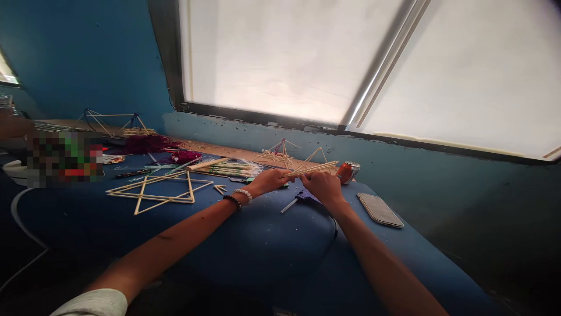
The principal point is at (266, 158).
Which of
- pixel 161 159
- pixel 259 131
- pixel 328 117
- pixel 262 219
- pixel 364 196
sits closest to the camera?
pixel 262 219

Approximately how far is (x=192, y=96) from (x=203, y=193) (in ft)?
2.497

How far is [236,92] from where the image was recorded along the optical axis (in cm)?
73.6

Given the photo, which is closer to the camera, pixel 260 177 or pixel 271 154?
pixel 260 177

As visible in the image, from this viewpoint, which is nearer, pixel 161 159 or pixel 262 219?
pixel 262 219

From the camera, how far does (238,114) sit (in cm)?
79.3

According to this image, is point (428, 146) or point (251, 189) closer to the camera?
point (251, 189)

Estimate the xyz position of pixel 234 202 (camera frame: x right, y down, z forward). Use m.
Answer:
(-0.068, 0.125, 0.295)

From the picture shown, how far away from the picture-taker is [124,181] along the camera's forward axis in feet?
1.277

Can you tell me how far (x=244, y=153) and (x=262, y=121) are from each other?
0.866ft

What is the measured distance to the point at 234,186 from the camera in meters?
0.438

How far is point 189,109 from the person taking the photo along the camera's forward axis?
0.825 meters

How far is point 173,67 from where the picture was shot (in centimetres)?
73.3

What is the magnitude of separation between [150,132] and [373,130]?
3.890ft

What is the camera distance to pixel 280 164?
0.686 meters

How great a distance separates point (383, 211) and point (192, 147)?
2.896ft

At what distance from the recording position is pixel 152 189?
1.236 ft

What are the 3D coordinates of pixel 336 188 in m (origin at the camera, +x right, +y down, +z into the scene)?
(0.168, 0.097, 0.331)

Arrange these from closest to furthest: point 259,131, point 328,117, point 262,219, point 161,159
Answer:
point 262,219
point 161,159
point 328,117
point 259,131

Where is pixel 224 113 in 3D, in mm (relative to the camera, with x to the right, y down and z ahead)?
(-241, -340, 807)

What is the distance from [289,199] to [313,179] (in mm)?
120

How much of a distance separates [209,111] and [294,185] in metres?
0.726

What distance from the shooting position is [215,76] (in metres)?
0.716
